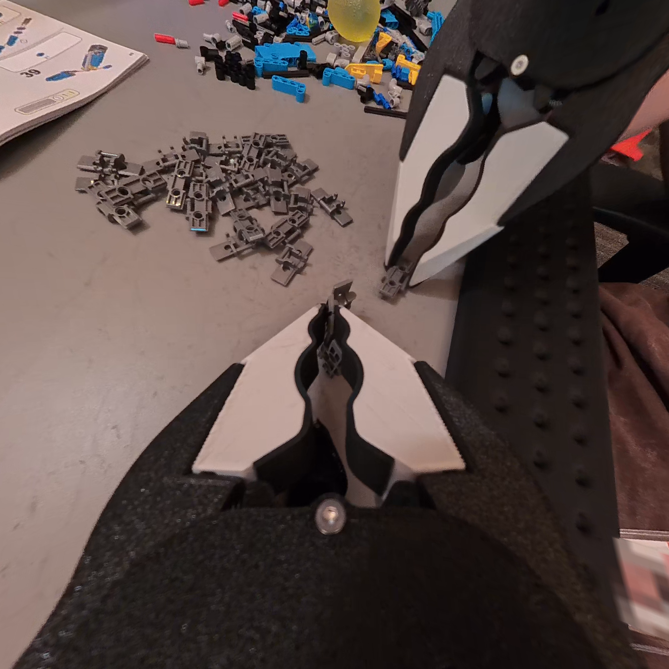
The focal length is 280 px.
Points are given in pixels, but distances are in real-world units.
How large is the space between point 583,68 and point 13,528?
11.43 inches

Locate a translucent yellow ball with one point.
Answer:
(354, 18)

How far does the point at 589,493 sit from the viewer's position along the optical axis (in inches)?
5.72

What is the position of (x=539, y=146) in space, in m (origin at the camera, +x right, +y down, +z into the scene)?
(0.090, -0.082, 0.123)

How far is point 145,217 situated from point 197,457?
185mm

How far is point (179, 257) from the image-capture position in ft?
0.587

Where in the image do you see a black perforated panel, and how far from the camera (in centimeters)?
(536, 362), 17.2 centimeters

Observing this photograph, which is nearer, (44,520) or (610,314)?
(44,520)

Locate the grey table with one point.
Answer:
(108, 362)

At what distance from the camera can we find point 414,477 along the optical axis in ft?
0.205

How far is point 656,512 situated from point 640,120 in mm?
255

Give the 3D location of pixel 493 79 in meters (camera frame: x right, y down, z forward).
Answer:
(0.074, -0.119, 0.131)

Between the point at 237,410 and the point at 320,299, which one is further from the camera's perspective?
the point at 320,299

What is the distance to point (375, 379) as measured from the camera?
3.48 inches

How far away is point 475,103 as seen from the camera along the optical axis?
0.136 metres

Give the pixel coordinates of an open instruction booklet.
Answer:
[54,72]

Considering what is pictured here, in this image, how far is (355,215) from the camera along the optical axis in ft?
0.722

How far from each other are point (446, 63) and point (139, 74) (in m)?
0.257

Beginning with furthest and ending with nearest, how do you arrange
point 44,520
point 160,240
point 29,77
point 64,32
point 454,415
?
point 64,32, point 29,77, point 160,240, point 44,520, point 454,415

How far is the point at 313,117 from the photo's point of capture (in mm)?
257

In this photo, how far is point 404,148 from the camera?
0.525ft
